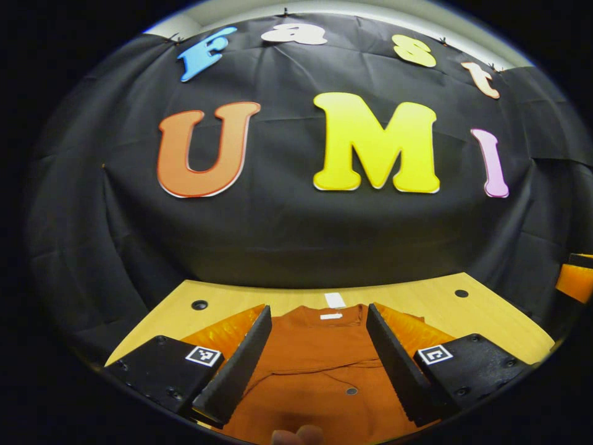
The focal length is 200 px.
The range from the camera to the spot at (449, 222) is 0.444 metres.
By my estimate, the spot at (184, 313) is 0.438 metres from the camera.
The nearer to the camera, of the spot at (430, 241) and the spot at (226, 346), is the spot at (226, 346).
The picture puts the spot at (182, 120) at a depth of 0.434 metres.
